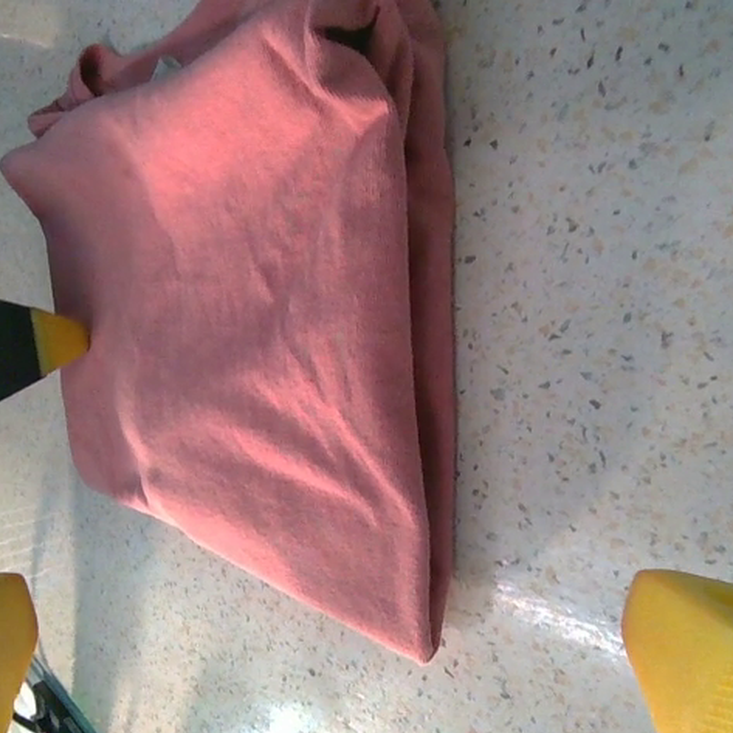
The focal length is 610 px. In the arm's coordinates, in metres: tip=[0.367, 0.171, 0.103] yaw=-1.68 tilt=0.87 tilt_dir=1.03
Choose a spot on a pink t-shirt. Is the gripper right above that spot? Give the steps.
Pink t-shirt: at (254, 310)
Going straight down, the gripper lands at: (590, 478)
Offset right in the image ≈ -0.101 m
Offset up in the image ≈ 0.042 m
Image right, in the arm's axes = (cos(yaw), sin(yaw)) = (cos(-1.68), sin(-1.68)) = (-0.109, -0.994)
Image up, in the arm's axes = (-sin(yaw), cos(yaw)) = (0.994, -0.109)
Move = offset right × image right + offset up × image up = -0.101 × (-0.109, -0.994) + 0.042 × (0.994, -0.109) = (0.053, 0.096) m
New position = tip + move = (0.367, 0.171) + (0.053, 0.096) = (0.420, 0.267) m
Length of the move = √(0.053² + 0.096²) = 0.110 m
Lined up (within 0.02 m)? 0.110 ≥ 0.02, so no
